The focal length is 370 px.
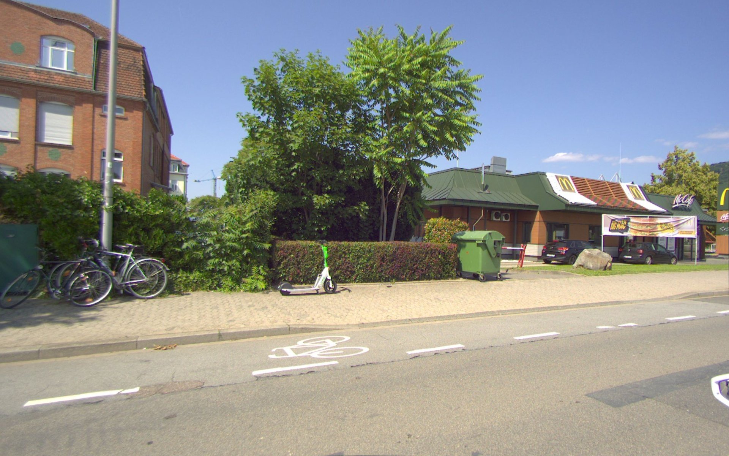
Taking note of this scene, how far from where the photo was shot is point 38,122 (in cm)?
2284

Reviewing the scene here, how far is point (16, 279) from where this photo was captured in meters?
6.38

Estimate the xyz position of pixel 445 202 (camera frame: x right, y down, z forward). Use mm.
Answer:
(4820, -1638, 22904)

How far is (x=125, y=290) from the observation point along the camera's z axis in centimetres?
709

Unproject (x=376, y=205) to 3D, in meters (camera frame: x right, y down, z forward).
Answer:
(0.32, -0.81, 12.60)

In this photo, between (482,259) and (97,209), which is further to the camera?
(482,259)

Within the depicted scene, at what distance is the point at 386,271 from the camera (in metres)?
9.84

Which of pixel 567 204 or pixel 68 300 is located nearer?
pixel 68 300

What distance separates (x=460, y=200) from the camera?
67.7 feet

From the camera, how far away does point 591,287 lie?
10427mm

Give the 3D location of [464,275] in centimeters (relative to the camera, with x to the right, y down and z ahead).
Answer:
(303, 134, 1169)

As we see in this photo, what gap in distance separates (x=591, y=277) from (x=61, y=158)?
95.2 ft

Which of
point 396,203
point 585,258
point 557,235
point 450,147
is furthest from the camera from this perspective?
point 557,235

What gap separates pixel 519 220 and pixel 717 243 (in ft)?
39.7

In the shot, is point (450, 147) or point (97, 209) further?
point (450, 147)

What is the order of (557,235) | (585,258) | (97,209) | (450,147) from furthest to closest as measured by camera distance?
(557,235), (585,258), (450,147), (97,209)

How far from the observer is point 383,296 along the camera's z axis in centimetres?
820

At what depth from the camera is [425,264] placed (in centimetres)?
1045

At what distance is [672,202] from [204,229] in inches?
1461

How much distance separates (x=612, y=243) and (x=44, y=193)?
3020 cm

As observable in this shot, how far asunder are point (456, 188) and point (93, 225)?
17861mm

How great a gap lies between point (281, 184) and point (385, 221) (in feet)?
13.3

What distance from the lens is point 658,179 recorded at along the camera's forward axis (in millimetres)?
48723
